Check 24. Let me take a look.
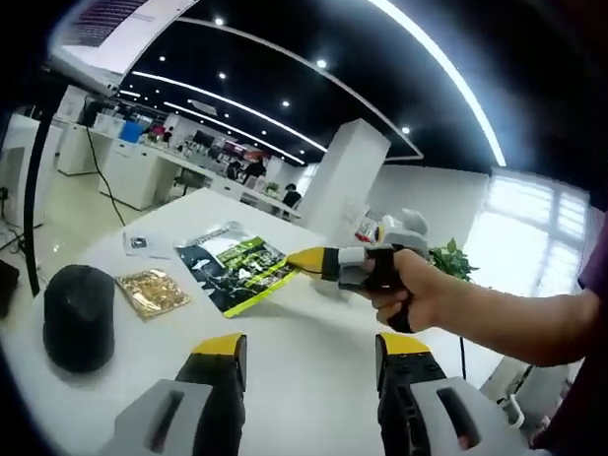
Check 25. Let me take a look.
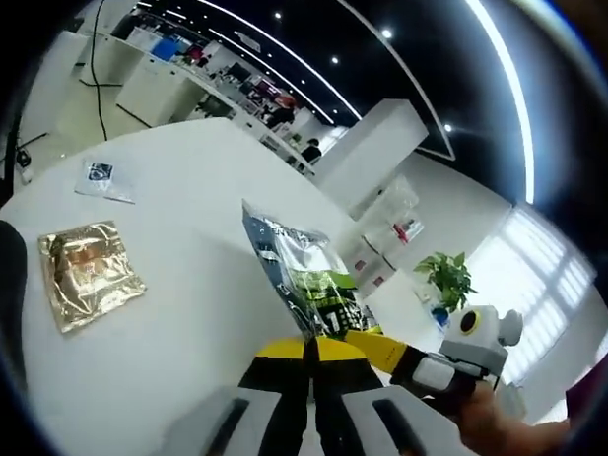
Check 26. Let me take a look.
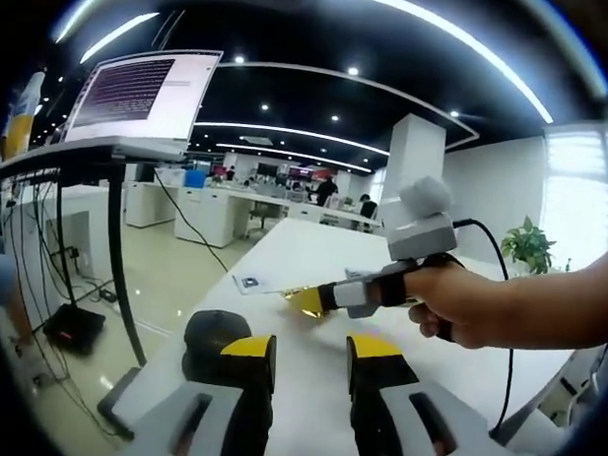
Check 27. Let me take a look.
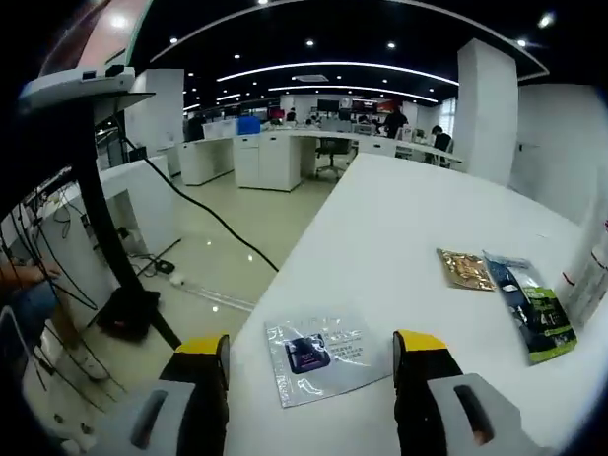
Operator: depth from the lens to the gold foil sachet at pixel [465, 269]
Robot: Approx. 15.8cm.
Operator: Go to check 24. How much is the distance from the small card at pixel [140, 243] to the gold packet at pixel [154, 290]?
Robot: Approx. 9.6cm.
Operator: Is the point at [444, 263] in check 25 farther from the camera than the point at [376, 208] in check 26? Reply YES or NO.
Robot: NO.
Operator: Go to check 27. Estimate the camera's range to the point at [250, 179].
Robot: Approx. 252.9cm.
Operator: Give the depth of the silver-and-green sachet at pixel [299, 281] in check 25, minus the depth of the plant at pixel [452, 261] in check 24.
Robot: -80.0cm.
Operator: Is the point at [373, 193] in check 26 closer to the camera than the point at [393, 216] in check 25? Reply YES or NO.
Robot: NO.
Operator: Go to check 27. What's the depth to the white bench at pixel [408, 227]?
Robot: Approx. 23.7cm.
